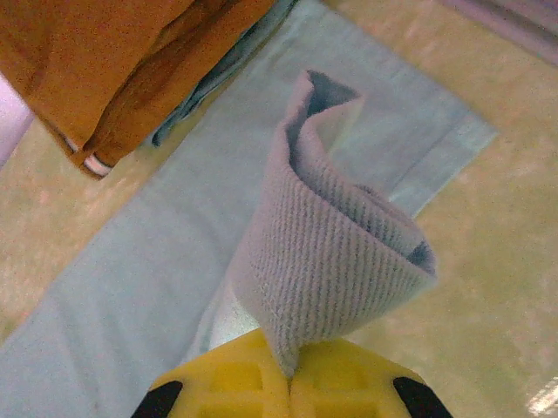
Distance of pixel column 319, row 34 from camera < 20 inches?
Yes.
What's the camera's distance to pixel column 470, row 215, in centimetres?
25.6
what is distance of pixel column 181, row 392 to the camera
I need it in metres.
0.060
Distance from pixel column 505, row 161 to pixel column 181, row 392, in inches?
10.8
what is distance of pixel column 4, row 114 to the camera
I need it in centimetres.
49.4
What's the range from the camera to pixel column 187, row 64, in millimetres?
305
